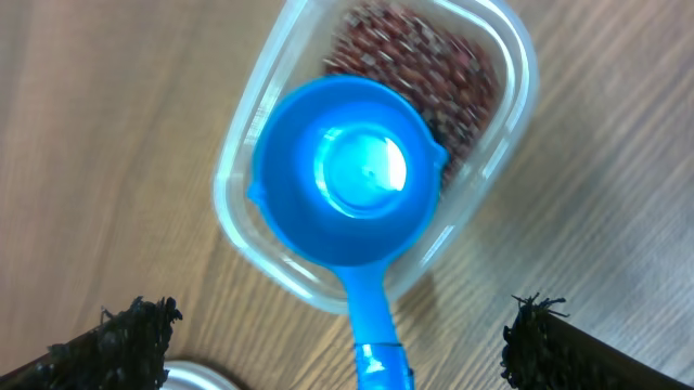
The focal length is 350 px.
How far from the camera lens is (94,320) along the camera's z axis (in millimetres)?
340

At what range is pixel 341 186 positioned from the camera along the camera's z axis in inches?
7.61

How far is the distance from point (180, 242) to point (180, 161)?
6.7 cm

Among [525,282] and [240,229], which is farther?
[525,282]

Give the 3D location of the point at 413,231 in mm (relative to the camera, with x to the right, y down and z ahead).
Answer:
(31, 17, 157)

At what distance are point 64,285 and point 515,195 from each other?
1.361 ft

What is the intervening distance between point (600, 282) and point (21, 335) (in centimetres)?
53.9

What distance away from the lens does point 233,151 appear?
0.591ft

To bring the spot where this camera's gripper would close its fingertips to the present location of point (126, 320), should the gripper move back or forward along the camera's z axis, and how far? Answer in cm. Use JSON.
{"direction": "back", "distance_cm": 1.8}

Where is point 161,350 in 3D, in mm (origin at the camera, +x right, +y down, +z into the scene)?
(-48, 41, 91)

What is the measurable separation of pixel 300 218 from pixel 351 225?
0.027 m

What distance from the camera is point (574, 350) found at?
0.071 meters

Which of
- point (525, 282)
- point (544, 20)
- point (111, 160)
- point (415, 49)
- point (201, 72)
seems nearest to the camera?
point (415, 49)

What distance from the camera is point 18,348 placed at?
0.382 metres

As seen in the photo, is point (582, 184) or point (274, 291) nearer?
point (582, 184)

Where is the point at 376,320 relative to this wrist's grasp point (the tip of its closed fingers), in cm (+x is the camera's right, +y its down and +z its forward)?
(1.6, 2.4, 6.9)

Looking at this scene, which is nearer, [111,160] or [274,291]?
[274,291]

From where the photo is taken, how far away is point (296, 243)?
0.171 metres

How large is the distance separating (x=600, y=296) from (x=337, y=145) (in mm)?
177

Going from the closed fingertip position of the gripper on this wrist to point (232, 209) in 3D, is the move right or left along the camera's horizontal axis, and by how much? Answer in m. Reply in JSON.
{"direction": "left", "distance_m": 0.059}

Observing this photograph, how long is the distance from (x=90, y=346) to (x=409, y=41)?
170 mm

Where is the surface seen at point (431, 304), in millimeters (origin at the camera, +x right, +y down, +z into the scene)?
(59, 75, 236)

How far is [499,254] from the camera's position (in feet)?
0.716

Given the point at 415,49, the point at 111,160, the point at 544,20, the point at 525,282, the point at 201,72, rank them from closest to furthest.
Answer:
the point at 415,49
the point at 544,20
the point at 525,282
the point at 201,72
the point at 111,160

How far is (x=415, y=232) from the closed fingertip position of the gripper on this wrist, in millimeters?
71

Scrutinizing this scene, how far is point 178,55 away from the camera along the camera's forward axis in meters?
0.270

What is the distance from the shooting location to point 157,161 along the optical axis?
0.950 feet
